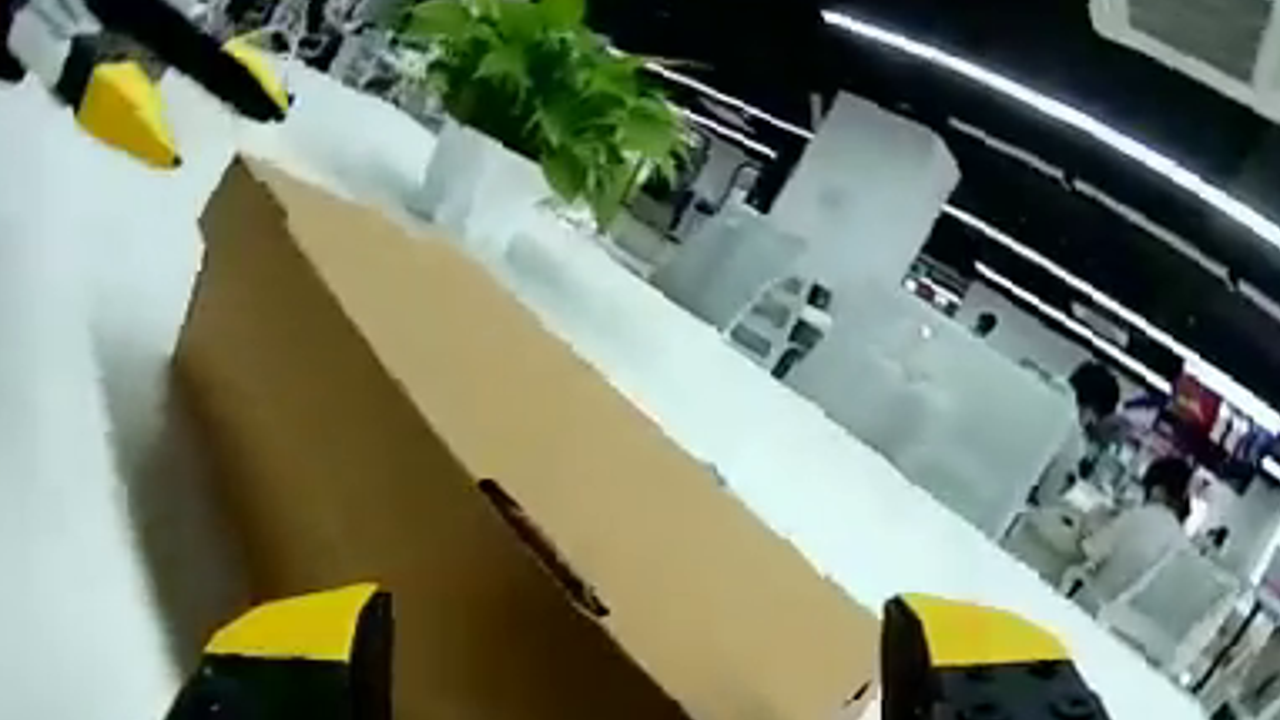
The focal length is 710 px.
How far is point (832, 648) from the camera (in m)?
0.173
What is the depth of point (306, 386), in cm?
19.6
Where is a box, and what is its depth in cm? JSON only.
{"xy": [628, 664], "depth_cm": 11.3}
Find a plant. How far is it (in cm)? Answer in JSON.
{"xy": [524, 72], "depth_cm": 75.4}
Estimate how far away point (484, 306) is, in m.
0.301
